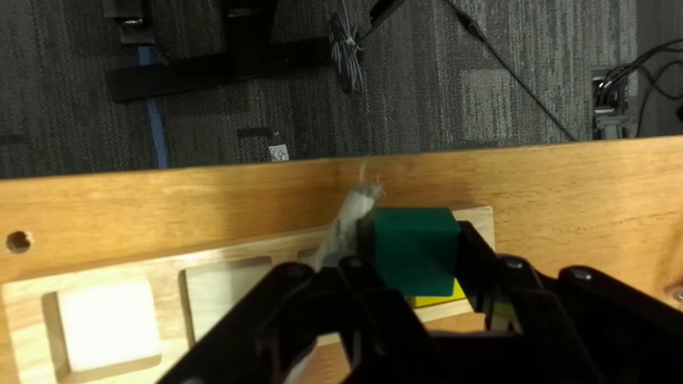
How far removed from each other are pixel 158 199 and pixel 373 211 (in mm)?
93

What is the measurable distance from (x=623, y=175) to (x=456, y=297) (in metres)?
0.132

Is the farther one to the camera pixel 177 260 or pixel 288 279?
pixel 177 260

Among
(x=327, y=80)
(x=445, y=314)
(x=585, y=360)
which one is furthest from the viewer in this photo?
(x=327, y=80)

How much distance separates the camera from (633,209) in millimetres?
235

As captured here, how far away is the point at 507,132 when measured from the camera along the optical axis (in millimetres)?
1226

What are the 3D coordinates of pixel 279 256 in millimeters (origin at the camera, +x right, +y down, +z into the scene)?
(-28, 28, 177)

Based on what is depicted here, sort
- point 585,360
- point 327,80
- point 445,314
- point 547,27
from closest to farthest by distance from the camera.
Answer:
point 585,360 < point 445,314 < point 327,80 < point 547,27

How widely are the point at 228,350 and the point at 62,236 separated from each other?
0.387ft

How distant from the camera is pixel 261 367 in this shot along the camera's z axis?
0.091m

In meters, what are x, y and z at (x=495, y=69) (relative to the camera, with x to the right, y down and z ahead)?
(0.465, -0.379, 1.190)

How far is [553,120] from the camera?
1257mm

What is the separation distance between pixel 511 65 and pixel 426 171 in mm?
1177

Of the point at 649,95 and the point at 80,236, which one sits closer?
the point at 80,236

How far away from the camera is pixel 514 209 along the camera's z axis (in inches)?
8.47

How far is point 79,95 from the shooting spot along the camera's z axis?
0.905 metres

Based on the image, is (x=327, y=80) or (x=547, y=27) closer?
(x=327, y=80)

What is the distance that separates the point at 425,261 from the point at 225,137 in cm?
94.7

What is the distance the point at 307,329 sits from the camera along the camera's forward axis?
117 millimetres

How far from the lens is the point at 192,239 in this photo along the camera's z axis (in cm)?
17.5

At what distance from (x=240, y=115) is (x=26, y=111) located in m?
0.467

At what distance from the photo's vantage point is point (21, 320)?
155mm

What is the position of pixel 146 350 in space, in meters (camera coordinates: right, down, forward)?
(-0.086, 0.068, 0.171)
